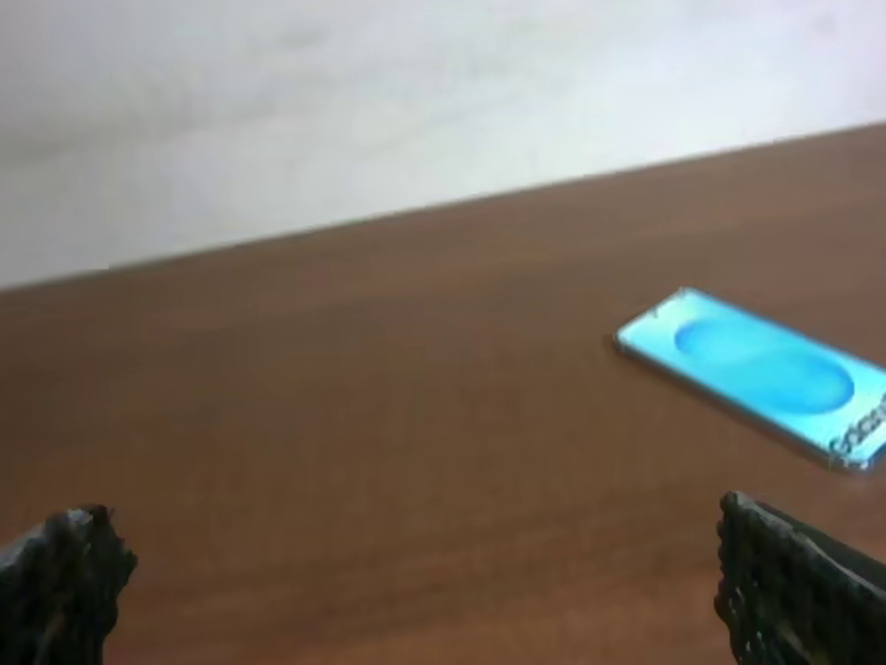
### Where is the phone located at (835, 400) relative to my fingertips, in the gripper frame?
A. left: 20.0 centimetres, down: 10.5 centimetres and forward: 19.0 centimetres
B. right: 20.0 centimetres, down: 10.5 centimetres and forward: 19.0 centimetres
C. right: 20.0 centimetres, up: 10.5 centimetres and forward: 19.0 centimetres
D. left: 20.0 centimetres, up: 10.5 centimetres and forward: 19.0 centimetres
B. right: 20.0 centimetres, down: 10.5 centimetres and forward: 19.0 centimetres

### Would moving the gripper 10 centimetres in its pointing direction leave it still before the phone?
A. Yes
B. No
A. Yes

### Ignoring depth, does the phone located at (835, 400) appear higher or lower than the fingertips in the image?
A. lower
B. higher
B. higher

